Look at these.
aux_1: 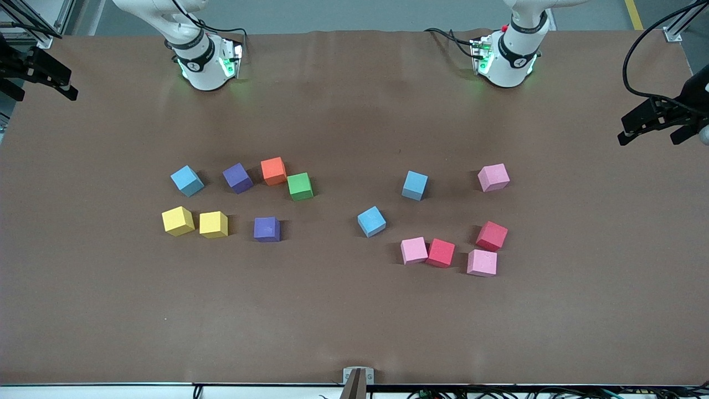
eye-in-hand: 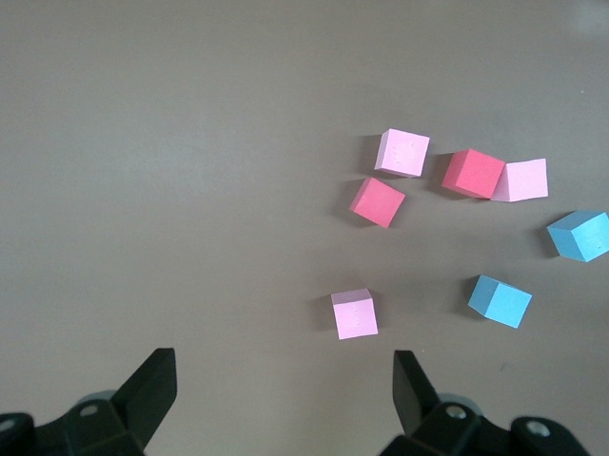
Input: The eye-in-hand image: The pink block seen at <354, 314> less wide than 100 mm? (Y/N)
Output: Y
